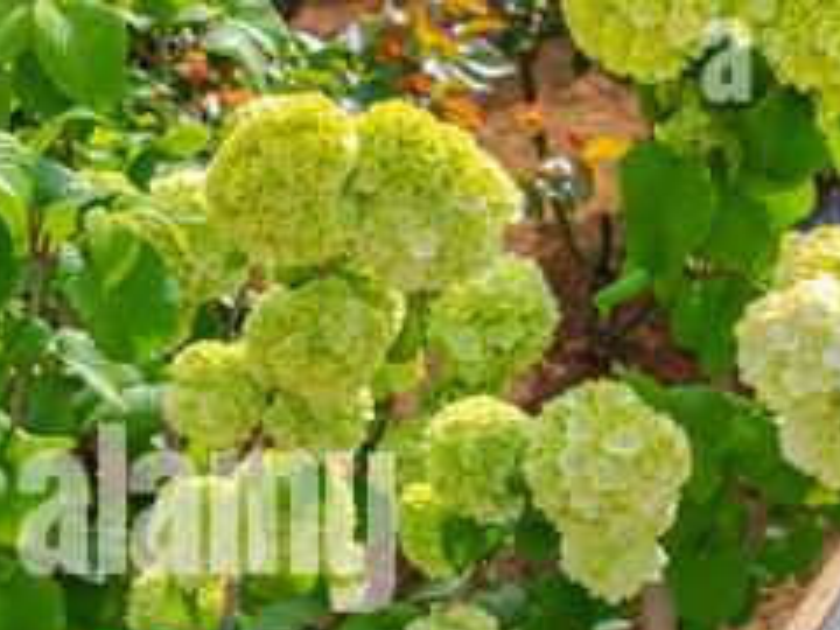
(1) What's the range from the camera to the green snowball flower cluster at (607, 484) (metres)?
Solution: 1.415 metres.
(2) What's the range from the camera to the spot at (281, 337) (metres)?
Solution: 1.422 metres.
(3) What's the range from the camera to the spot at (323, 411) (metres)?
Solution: 1.468 metres.
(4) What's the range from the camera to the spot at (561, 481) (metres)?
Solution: 1.435 metres.
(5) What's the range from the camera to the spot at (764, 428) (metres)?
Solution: 1.524 metres.
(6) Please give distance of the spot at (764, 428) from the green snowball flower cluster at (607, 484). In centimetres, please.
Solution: 15.3 centimetres.
